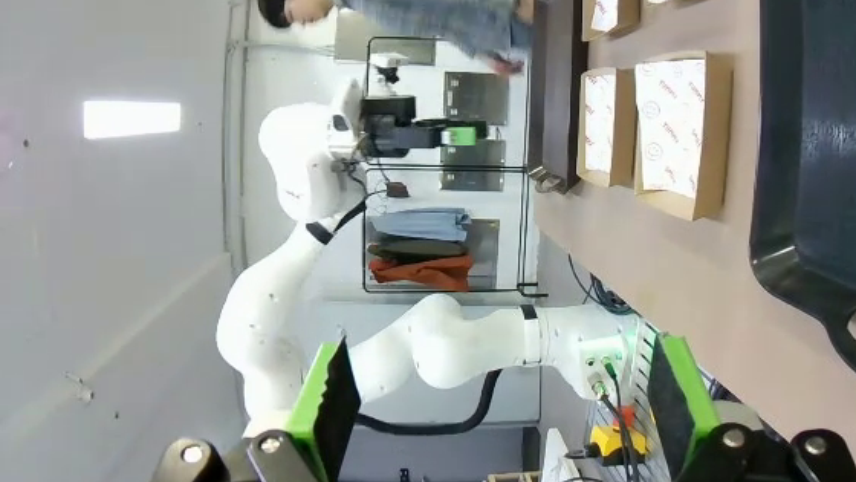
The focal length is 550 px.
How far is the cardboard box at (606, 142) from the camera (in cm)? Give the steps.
Physical span: about 14.2 cm
Edges: (604, 186), (610, 69)
Span in pixels = sqrt((610 - 604)^2 + (186 - 69)^2) = 117 px
Distance = focal length * physical span / span in pixels = 550 * 14.2 / 117 = 66.8 cm
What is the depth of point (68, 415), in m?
1.759
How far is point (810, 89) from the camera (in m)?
0.322
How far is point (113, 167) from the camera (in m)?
2.270
